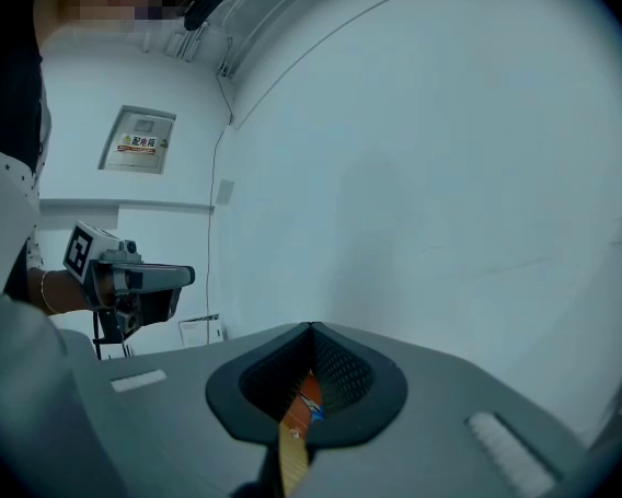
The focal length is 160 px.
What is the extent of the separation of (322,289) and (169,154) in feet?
4.487

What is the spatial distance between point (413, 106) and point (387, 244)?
0.406 m

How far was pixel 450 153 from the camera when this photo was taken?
290 millimetres

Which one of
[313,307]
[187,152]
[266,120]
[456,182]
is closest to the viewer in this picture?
[456,182]

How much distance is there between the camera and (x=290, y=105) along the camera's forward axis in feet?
2.169

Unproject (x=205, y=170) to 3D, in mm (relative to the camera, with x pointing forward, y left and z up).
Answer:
(1044, 801, 591)

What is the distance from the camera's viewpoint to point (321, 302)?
0.587 metres

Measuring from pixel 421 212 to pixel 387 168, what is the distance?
15.7 centimetres

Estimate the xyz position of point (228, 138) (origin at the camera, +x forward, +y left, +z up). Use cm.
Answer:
(108.7, 66.8, 88.7)

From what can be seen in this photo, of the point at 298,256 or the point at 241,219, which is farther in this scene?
the point at 241,219

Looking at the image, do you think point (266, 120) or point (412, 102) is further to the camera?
point (266, 120)

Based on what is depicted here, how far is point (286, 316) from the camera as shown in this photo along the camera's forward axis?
2.384 ft

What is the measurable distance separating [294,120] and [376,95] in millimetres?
404

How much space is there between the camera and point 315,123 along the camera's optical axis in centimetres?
56.5

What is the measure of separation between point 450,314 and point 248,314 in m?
1.036

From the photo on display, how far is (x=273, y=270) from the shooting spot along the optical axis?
782 millimetres

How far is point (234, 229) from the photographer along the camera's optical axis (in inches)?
41.86

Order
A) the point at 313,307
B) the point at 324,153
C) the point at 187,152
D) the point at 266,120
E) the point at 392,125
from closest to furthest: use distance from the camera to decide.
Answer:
the point at 392,125, the point at 324,153, the point at 313,307, the point at 266,120, the point at 187,152

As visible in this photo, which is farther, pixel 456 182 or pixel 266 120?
pixel 266 120

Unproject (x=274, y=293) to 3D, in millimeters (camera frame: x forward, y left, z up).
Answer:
(782, 178, -220)

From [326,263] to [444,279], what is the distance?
354 millimetres

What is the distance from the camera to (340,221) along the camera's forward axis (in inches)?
20.61

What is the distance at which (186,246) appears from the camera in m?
1.008
